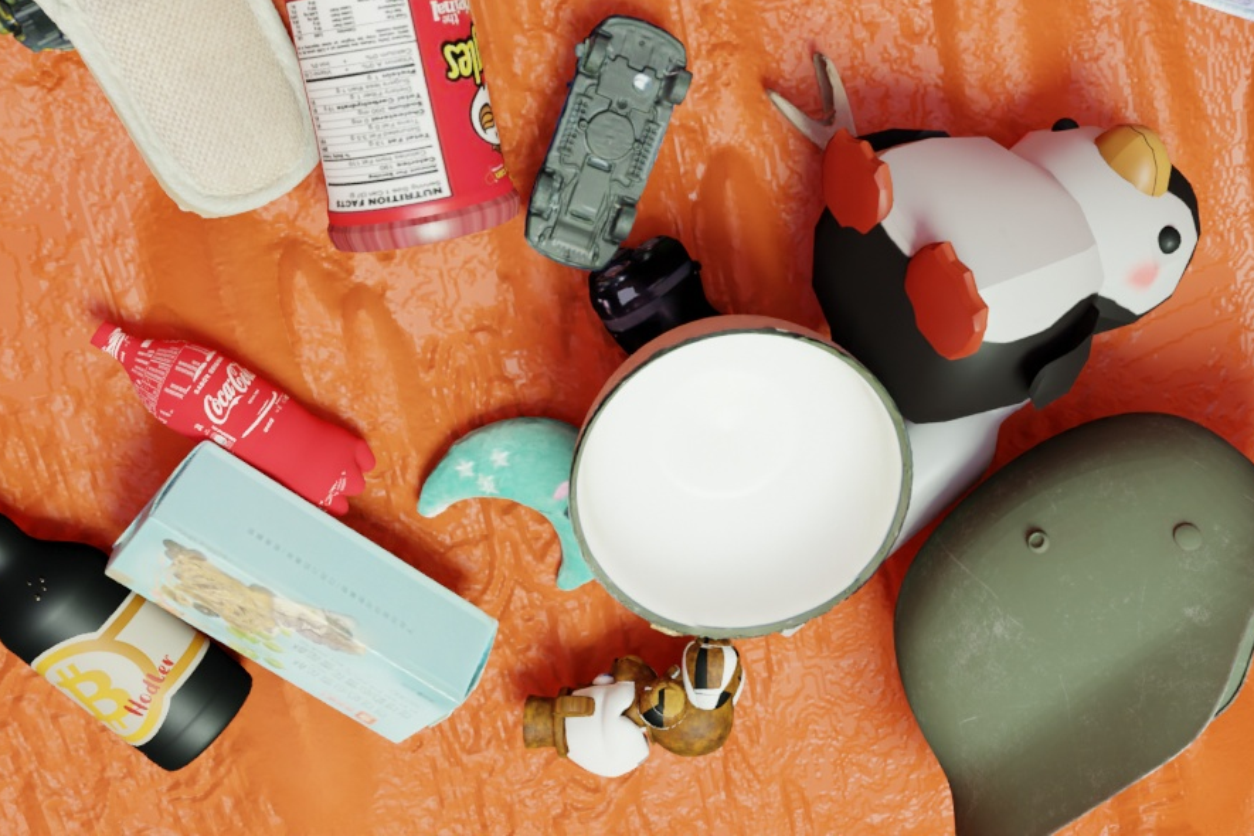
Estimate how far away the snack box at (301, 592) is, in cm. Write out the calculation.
Opposite edges: (148, 500), (467, 698)
True size ≈ 18.2 cm
Size in pixels = √((467 − 148)² + (698 − 500)²) = 375 px
Focal length ≈ 1300 px
Depth = focal length × true size / size in pixels = 1300 × 18.2 / 375 = 63.1 cm
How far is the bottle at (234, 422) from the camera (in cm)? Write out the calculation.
Opposite edges: (92, 336), (364, 478)
True size ≈ 14.7 cm
Size in pixels = √((364 − 92)² + (478 − 336)²) = 307 px
Depth = focal length × true size / size in pixels = 1300 × 14.7 / 307 = 62.2 cm
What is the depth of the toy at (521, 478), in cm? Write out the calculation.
Opposite edges: (417, 504), (568, 504)
True size ≈ 7.7 cm
Size in pixels = 568 − 417 = 151 px
Depth = focal length × true size / size in pixels = 1300 × 7.7 / 151 = 66.3 cm
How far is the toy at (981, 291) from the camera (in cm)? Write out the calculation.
Opposite edges: (812, 254), (1194, 254)
True size ≈ 18.3 cm
Size in pixels = 1194 − 812 = 382 px
Depth = focal length × true size / size in pixels = 1300 × 18.3 / 382 = 62.3 cm
